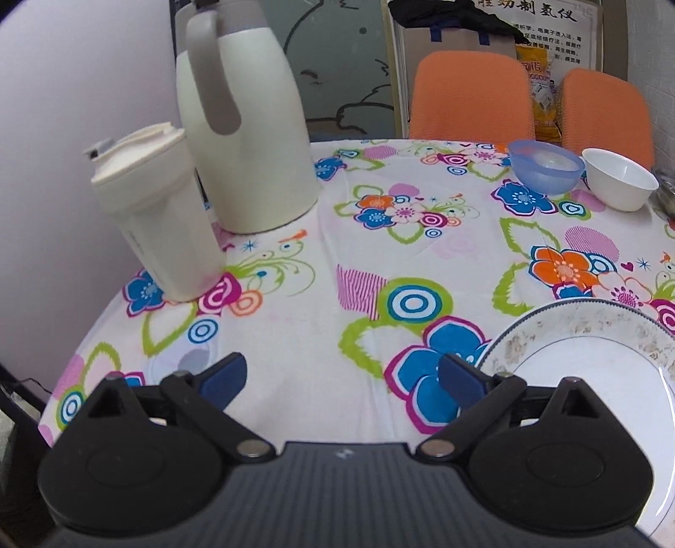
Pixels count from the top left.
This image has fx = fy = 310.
### Between the point at x=532, y=227 and the point at x=321, y=202, what's closest to the camera? Reply in plain English.
The point at x=532, y=227 is in front.

### What's the depth to the point at x=255, y=218? Reply in plain English.
I'd say 31.1 cm.

### Distance of the point at x=165, y=404 from the lens? Reply in plain English.
Maybe 8.1 cm.

### Do you think the point at x=228, y=103 or the point at x=127, y=300 is closer to the camera? Reply in plain English.
The nearer one is the point at x=228, y=103.

### Estimate the camera's range to the point at x=195, y=130. Reply in plain English.
24.3 cm or so.

